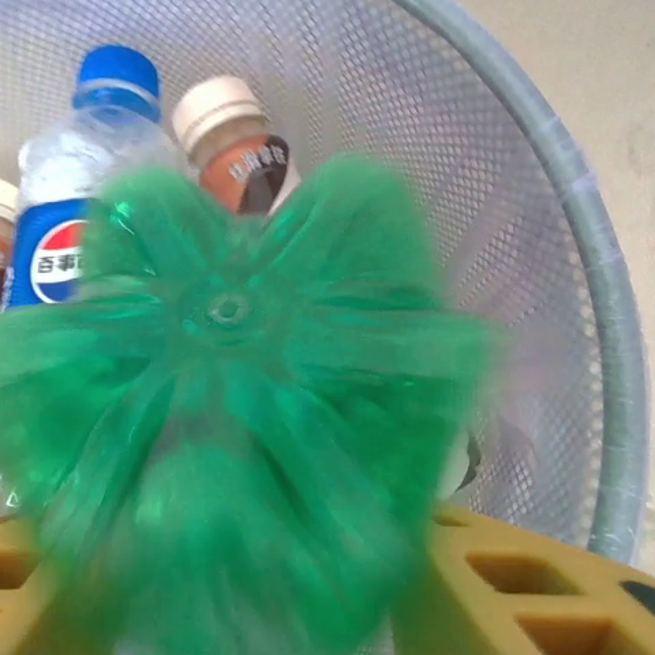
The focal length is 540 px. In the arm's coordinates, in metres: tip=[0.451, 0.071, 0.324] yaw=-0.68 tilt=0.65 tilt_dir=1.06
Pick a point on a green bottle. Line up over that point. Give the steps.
Green bottle: at (229, 396)
Going straight down, the gripper lands at: (257, 517)
Gap right in the picture ≈ -0.001 m
Gap up in the picture ≈ 0.020 m
Picture right, in the arm's axes = (cos(yaw), sin(yaw)) = (cos(-0.68), sin(-0.68)) = (0.778, -0.629)
Picture up, in the arm's axes = (-sin(yaw), cos(yaw)) = (0.629, 0.778)
Move = gap right × picture right + gap up × picture up = -0.001 × (0.778, -0.629) + 0.020 × (0.629, 0.778) = (0.012, 0.016) m
Target = tip + move = (0.451, 0.071) + (0.012, 0.016) = (0.463, 0.087) m
Distance to move = √(0.012² + 0.016²) = 0.02000 m
Lined up to begin with (within 0.02 m)? 0.02000 ≥ 0.02, so no
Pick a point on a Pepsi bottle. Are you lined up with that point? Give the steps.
Pepsi bottle: at (66, 205)
Going straight down, the gripper lands at: (257, 517)
Gap right in the picture ≈ -0.061 m
Gap up in the picture ≈ 0.078 m
Picture right, in the arm's axes = (cos(yaw), sin(yaw)) = (cos(-0.68), sin(-0.68)) = (0.778, -0.629)
Picture up, in the arm's axes = (-sin(yaw), cos(yaw)) = (0.629, 0.778)
Move = gap right × picture right + gap up × picture up = -0.061 × (0.778, -0.629) + 0.078 × (0.629, 0.778) = (0.002, 0.099) m
Target = tip + move = (0.451, 0.071) + (0.002, 0.099) = (0.453, 0.170) m
Distance to move = √(0.002² + 0.099²) = 0.099 m
Lined up (within 0.02 m)? 0.099 ≥ 0.02, so no
